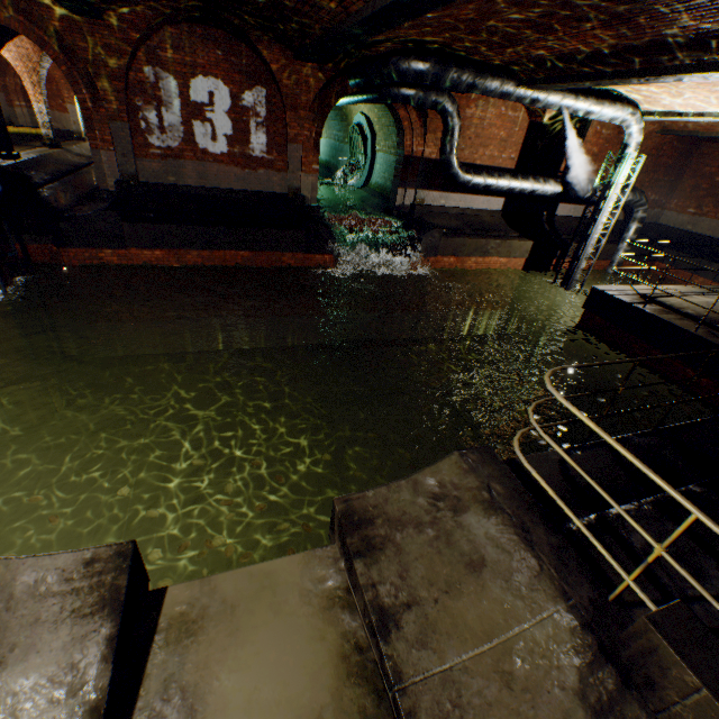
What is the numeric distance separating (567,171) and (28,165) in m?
22.2

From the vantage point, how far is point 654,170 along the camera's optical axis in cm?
1741

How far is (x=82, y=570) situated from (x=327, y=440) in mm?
8496

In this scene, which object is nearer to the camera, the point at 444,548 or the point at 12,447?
the point at 444,548

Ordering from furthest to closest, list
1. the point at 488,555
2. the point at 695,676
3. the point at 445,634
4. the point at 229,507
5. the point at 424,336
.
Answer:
the point at 424,336 > the point at 229,507 > the point at 488,555 > the point at 445,634 > the point at 695,676

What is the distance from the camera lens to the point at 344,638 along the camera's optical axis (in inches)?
106

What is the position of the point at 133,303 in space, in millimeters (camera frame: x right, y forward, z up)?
(-6941, 11023, 1705)

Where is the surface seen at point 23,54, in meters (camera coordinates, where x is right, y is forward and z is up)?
(-14.38, 15.36, 13.03)

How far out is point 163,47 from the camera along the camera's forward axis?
983cm

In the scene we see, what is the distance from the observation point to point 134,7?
8164 millimetres

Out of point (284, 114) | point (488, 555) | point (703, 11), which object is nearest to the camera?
point (488, 555)

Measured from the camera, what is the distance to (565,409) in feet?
37.6

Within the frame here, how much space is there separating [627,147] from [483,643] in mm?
14354

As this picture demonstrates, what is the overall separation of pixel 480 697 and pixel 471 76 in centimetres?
1106

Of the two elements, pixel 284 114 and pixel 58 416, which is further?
pixel 284 114

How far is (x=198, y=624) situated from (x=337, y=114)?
24.8m

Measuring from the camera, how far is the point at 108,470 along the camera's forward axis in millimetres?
9312

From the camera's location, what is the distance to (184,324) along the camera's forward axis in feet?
39.0

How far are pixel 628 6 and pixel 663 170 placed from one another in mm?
17526

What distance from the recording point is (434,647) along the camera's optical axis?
8.21ft

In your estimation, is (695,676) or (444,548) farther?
(444,548)

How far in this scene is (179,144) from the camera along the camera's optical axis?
36.3ft

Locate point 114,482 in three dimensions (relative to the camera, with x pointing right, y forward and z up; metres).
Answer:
(-6.12, 8.96, -3.07)
